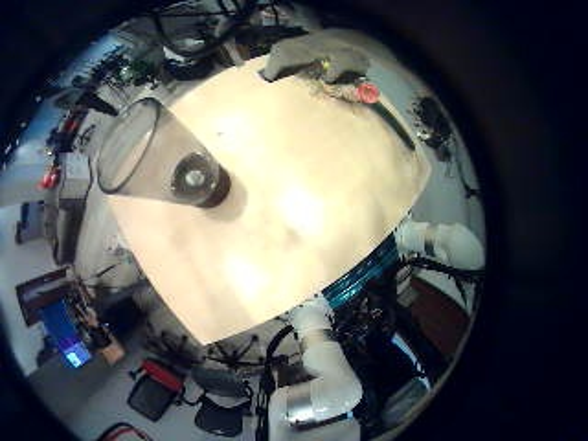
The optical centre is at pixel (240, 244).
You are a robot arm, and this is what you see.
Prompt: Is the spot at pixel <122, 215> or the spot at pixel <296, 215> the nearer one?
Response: the spot at pixel <296, 215>

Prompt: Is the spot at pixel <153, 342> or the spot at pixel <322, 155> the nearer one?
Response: the spot at pixel <322, 155>

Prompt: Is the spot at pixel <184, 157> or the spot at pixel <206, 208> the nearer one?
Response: the spot at pixel <184, 157>

